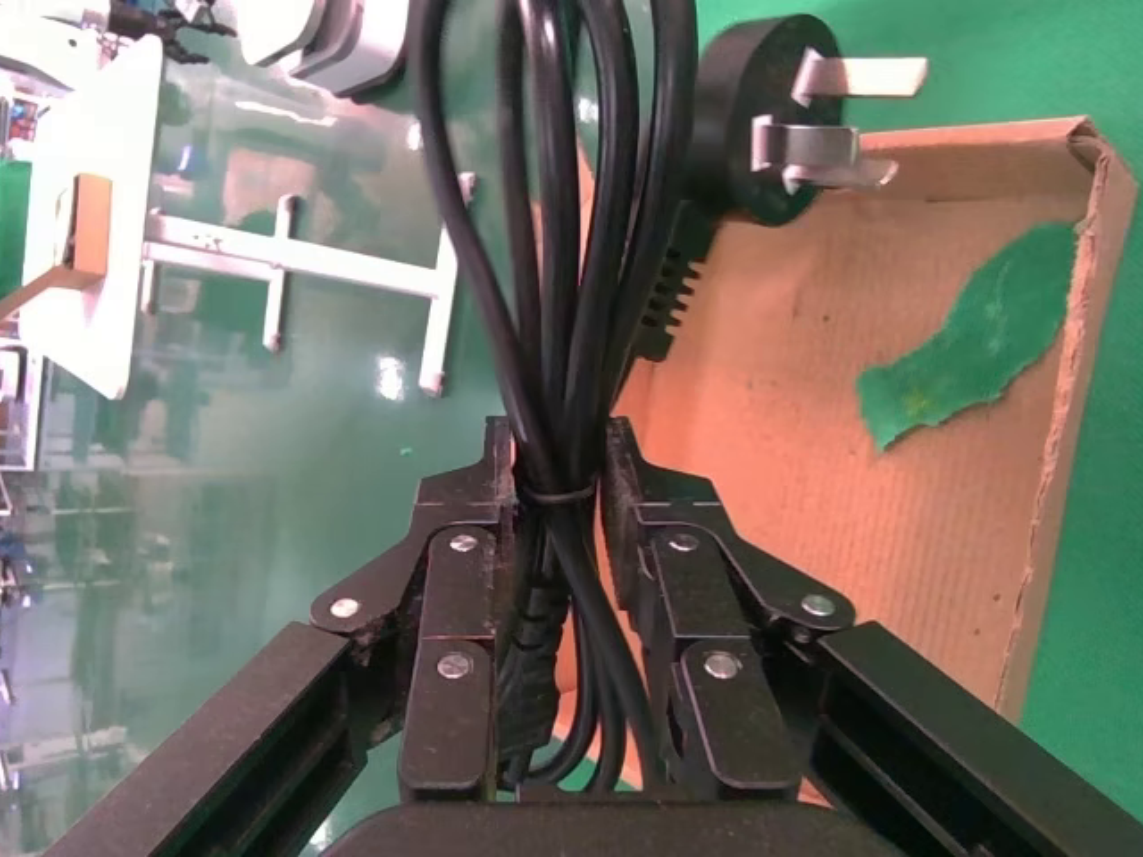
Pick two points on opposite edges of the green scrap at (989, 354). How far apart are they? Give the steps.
True span ≈ 3.1 cm
Endpoints: (950, 311), (1013, 380)
Span in the image = √((1013 - 950)² + (380 - 311)²) = 93 px
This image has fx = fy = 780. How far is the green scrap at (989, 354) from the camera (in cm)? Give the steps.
Depth = focal length · true span / span in the image = 780 · 3.1 / 93 = 26.0 cm
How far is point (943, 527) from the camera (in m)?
0.271
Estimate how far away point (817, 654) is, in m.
0.101
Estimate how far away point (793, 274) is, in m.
0.313
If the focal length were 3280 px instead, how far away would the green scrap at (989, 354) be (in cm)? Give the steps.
Depth = focal length · true span / span in the image = 3280 · 3.1 / 93 = 109.3 cm
